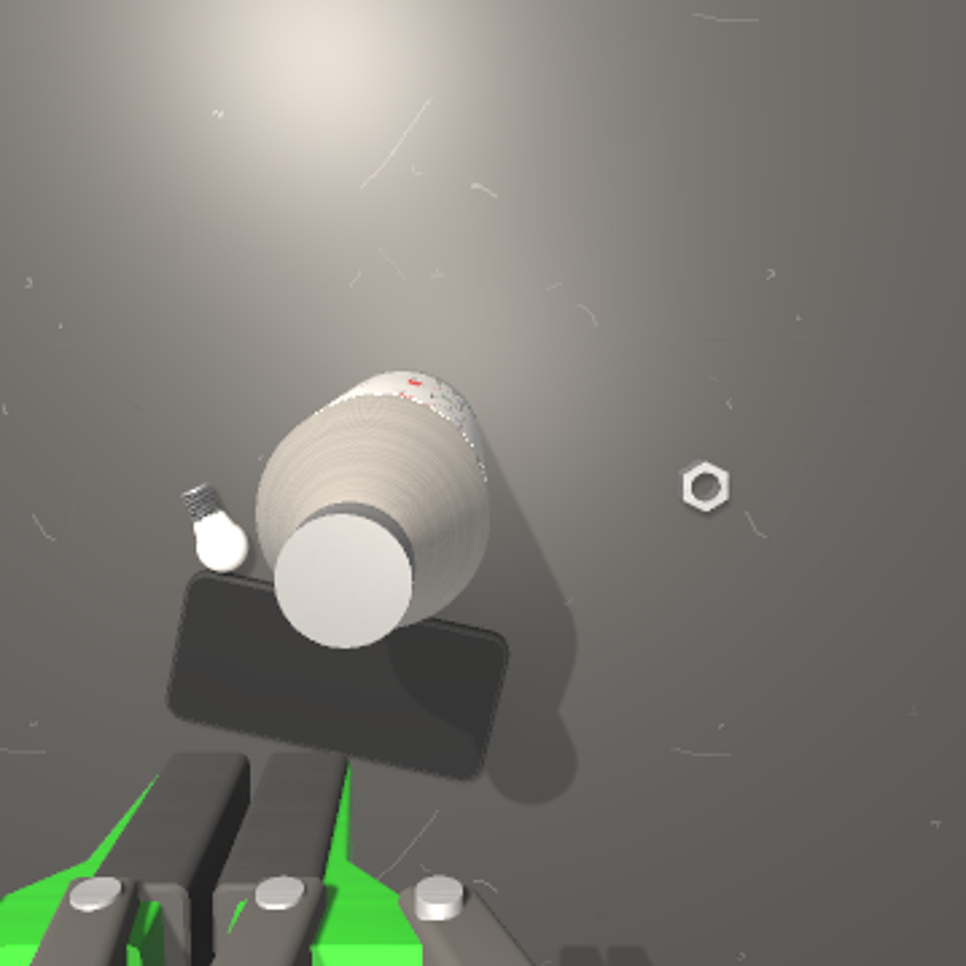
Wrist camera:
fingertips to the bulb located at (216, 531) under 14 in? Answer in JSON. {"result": true}
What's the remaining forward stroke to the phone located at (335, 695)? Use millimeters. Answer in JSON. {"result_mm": 285}
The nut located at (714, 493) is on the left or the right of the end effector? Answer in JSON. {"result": "right"}
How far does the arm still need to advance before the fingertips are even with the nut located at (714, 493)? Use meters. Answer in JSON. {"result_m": 0.281}
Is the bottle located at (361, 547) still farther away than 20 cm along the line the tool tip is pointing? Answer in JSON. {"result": false}
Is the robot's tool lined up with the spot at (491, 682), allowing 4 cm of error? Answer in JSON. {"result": false}
